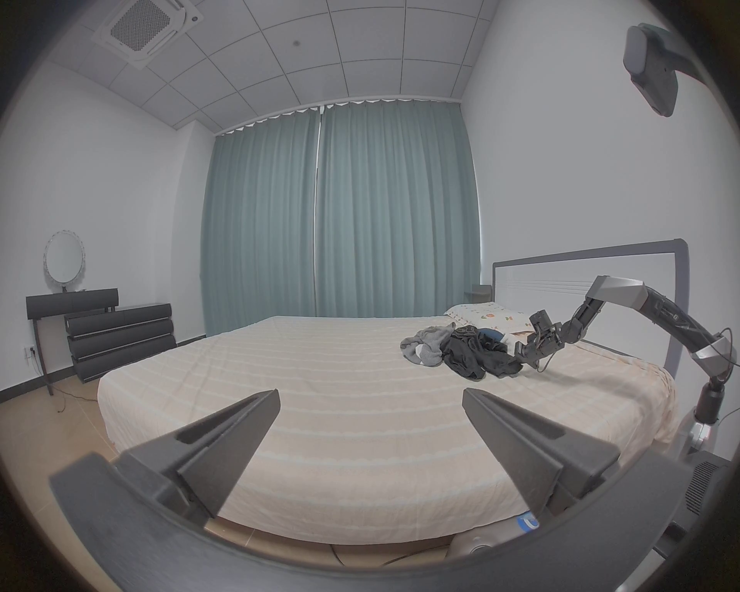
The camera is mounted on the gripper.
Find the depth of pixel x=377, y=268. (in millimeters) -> 1945 mm
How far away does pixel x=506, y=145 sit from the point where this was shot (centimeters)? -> 113.9 cm
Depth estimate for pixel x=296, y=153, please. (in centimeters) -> 189.3 cm
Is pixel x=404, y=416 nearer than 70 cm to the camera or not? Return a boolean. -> true
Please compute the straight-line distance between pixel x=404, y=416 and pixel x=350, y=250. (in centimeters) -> 171.5 cm
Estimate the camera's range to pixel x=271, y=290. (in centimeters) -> 204.4 cm
